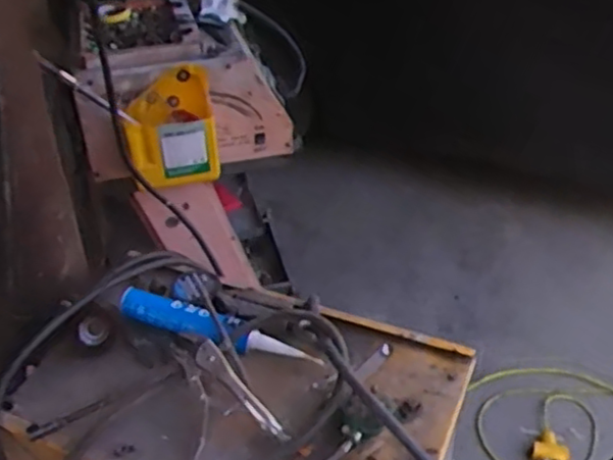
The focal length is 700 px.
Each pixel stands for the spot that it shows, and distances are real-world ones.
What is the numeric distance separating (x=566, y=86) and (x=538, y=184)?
317 millimetres

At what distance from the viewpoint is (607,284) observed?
2.179 meters

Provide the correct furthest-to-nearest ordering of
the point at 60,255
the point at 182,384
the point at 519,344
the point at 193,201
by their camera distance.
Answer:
1. the point at 519,344
2. the point at 193,201
3. the point at 60,255
4. the point at 182,384

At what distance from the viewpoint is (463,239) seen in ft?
7.440

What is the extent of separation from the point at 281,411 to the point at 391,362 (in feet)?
0.571

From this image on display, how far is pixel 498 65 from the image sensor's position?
2227mm

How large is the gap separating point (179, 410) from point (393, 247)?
1.396 metres

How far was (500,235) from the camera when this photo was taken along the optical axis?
7.463 feet

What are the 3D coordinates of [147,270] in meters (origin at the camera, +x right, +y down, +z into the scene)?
(-0.257, 0.066, 1.128)

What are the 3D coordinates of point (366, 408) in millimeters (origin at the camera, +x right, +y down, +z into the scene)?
(79, 233, 918)

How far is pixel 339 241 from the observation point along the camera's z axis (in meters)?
2.232

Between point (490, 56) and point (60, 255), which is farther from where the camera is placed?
point (490, 56)

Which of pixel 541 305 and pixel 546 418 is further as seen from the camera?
pixel 541 305

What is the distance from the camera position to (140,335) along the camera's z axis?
1.048 meters

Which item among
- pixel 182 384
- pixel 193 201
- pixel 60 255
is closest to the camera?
pixel 182 384

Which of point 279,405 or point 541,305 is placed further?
point 541,305

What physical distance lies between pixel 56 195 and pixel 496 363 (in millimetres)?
1487

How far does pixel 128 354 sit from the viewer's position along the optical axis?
1.050 m

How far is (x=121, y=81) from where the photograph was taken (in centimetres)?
140.1

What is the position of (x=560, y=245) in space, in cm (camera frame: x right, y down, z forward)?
(80.6, 4.9, 224.8)

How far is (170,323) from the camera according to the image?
1.050 metres

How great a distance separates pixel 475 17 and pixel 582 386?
1123 millimetres

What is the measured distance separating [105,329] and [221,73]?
67.2 centimetres
